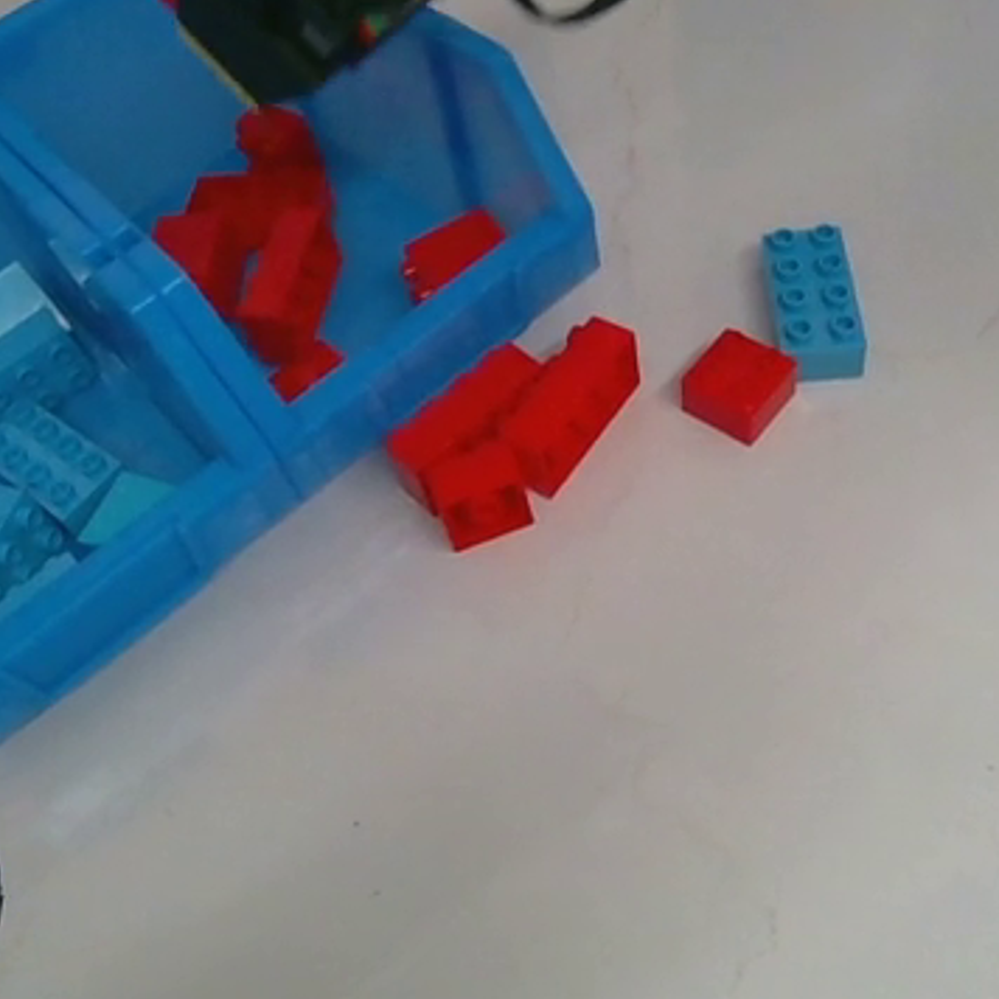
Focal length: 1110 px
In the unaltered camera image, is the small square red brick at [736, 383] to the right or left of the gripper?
right
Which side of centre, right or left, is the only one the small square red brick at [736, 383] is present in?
right
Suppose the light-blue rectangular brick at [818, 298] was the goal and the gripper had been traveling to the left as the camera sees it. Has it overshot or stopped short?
overshot
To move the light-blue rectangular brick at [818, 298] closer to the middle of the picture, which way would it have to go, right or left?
left
